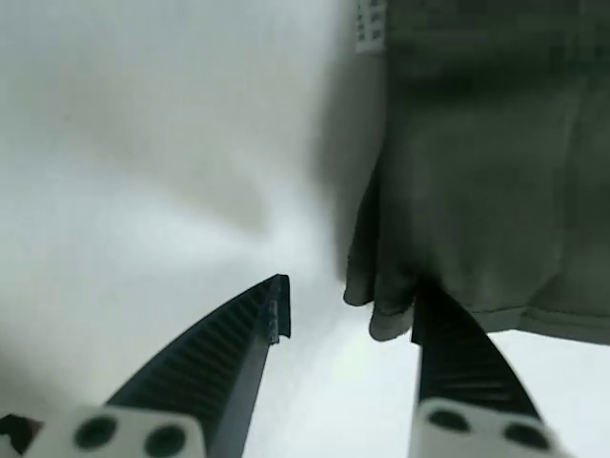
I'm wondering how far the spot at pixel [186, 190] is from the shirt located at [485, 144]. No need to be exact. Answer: Straight line: 9 centimeters.
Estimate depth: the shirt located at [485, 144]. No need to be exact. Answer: Somewhere near 12 centimeters.
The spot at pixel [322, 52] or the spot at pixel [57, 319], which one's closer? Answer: Should be the spot at pixel [322, 52].
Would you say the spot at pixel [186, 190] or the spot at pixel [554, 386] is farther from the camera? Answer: The farther one is the spot at pixel [554, 386].
